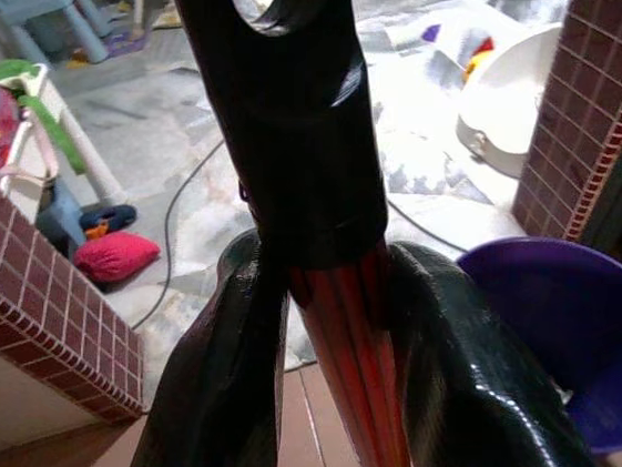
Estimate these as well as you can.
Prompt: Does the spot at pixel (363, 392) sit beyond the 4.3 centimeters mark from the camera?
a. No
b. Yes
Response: b

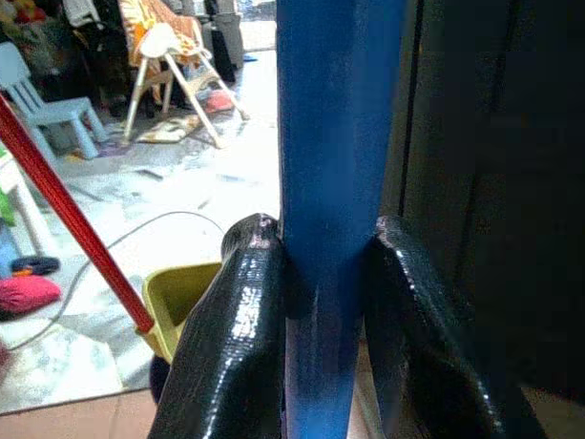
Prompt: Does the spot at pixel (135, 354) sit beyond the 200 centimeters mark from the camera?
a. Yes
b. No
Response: b

